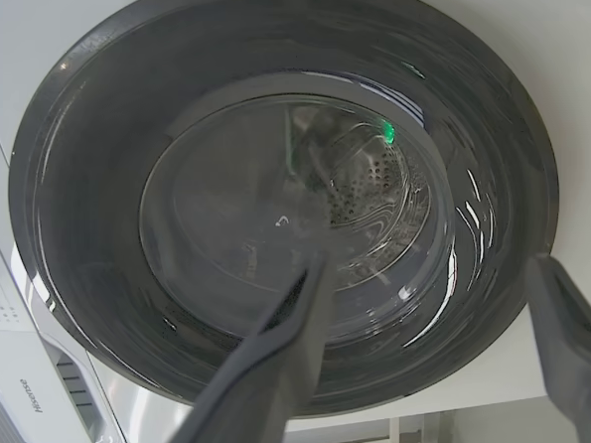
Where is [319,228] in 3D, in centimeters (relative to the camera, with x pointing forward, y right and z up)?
(54.5, 2.7, -0.8)

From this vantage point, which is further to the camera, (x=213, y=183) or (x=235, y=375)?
(x=213, y=183)

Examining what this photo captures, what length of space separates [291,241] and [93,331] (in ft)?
0.65

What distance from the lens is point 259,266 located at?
564mm

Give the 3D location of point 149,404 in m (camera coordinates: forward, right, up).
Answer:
(0.611, -0.155, -0.202)

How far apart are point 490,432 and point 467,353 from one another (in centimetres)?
93.6

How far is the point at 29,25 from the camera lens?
40.4 centimetres

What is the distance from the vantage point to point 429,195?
489mm

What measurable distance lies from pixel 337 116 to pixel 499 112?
0.501 ft

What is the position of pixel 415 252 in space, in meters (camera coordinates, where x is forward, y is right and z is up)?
(0.535, 0.131, -0.036)

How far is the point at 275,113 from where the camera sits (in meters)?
0.46

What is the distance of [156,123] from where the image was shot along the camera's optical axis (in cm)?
43.7

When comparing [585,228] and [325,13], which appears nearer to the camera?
[325,13]

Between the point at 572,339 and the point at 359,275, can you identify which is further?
the point at 359,275

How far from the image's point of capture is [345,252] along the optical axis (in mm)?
555

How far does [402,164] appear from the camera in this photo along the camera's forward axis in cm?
48.3

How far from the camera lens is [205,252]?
1.786 feet

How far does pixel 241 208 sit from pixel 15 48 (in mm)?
225

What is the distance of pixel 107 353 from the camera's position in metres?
0.53

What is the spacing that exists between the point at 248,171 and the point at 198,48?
0.486 feet

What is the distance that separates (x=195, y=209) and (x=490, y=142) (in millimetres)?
290

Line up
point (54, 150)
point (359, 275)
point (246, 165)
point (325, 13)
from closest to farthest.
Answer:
point (325, 13)
point (54, 150)
point (246, 165)
point (359, 275)

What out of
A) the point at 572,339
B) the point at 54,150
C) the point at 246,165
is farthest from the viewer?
the point at 246,165
